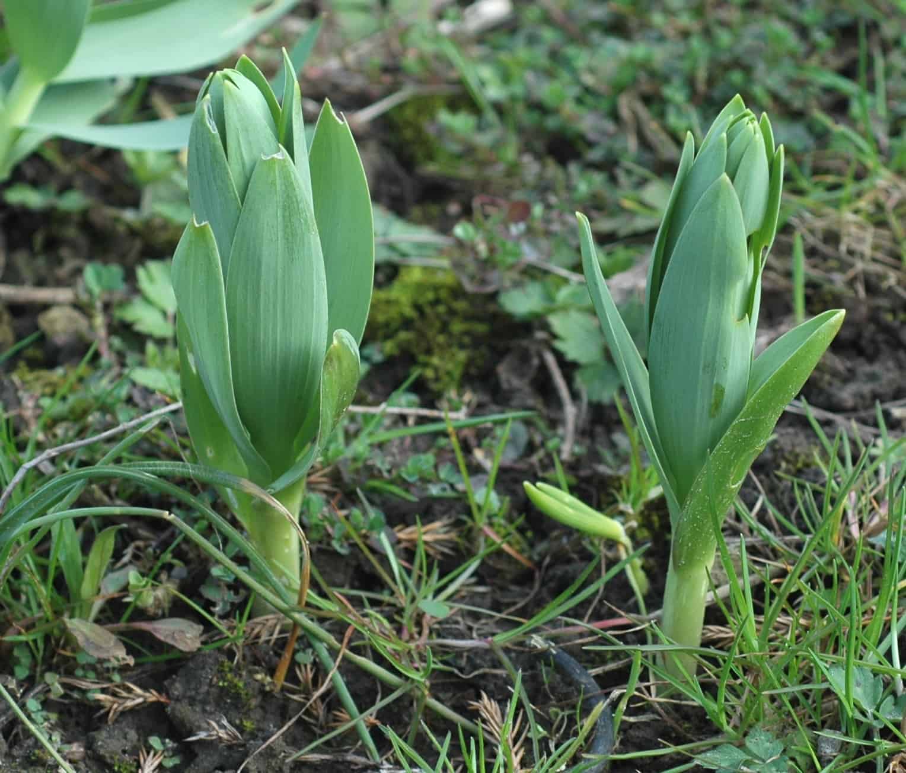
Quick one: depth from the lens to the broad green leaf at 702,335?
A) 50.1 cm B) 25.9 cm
A
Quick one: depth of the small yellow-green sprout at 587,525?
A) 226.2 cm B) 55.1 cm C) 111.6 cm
B
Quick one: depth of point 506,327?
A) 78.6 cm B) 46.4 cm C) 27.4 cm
A
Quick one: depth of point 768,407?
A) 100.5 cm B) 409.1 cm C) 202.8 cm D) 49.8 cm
D
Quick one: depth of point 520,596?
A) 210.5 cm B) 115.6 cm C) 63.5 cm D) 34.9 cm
C
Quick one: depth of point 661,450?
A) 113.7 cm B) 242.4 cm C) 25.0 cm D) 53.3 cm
D
